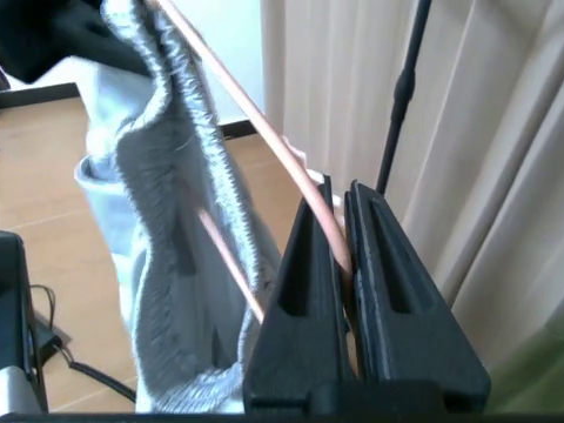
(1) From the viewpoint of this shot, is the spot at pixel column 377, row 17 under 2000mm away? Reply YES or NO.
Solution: YES
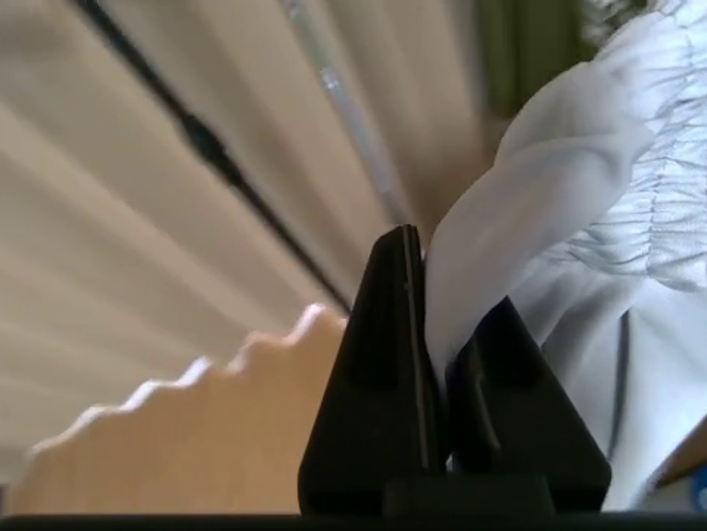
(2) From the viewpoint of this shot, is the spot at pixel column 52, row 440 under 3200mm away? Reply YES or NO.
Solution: YES
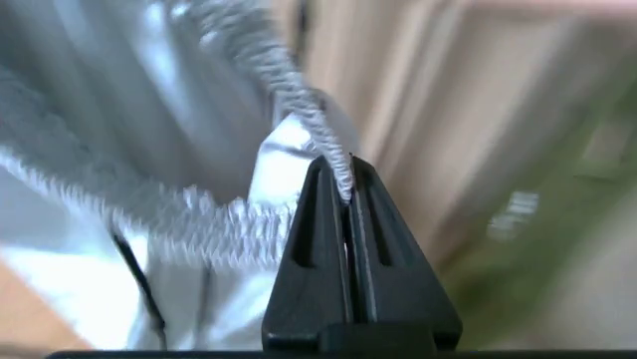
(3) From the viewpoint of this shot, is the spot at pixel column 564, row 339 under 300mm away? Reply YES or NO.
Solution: NO
